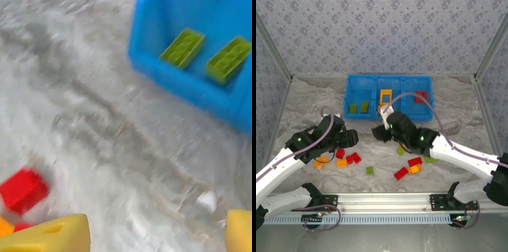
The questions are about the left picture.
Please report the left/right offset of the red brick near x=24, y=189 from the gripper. Left by 141 millimetres.
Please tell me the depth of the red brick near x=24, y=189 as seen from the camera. 313 millimetres.
